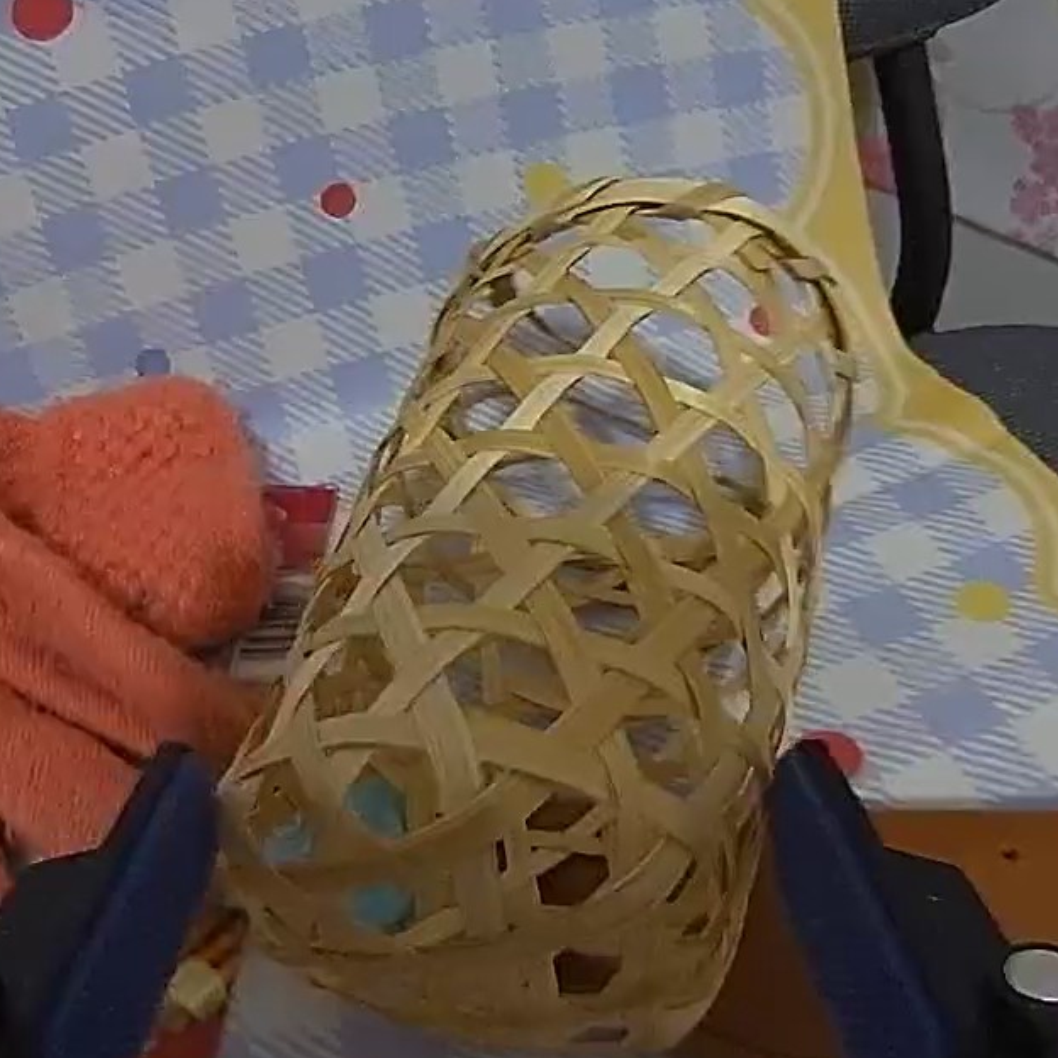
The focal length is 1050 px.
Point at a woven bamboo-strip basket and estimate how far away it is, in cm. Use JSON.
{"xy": [490, 811], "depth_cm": 10.5}
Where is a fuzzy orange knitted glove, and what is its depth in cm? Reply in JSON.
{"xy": [56, 558], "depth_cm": 18.4}
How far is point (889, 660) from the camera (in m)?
0.204
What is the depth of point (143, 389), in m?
0.232
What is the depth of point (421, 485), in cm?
13.6
